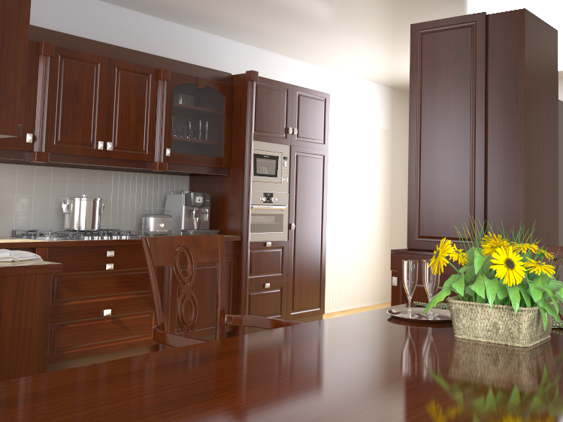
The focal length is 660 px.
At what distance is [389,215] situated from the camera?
7.57 meters

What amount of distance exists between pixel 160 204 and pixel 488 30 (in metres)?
2.71

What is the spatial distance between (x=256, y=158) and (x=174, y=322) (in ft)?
4.47

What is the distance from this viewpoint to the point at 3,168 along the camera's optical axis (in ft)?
13.7

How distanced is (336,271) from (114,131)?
324cm

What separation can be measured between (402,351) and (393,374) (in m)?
0.19

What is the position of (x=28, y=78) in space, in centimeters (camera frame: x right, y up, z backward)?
(-142, 75, -379)

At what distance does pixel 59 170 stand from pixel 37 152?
0.67m

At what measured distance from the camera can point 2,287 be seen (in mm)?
2309

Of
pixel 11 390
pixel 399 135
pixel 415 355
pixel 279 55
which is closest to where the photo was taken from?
pixel 11 390

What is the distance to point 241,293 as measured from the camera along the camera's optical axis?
4.89 m

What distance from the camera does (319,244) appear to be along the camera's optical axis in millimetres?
5652

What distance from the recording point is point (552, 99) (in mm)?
3939

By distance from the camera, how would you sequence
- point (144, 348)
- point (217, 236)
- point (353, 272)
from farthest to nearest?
point (353, 272) → point (144, 348) → point (217, 236)

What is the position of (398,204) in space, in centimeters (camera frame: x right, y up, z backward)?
(136, 7, -770)

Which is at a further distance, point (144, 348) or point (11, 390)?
point (144, 348)

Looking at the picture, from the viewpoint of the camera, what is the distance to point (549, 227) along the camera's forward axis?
3893mm

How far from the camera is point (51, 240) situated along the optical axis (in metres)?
3.80

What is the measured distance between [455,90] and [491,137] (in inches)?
14.3

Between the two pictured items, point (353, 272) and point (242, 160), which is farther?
point (353, 272)

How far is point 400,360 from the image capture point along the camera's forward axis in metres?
1.26

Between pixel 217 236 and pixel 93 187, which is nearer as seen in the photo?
pixel 217 236

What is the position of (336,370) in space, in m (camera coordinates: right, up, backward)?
(0.10, -0.28, -1.18)
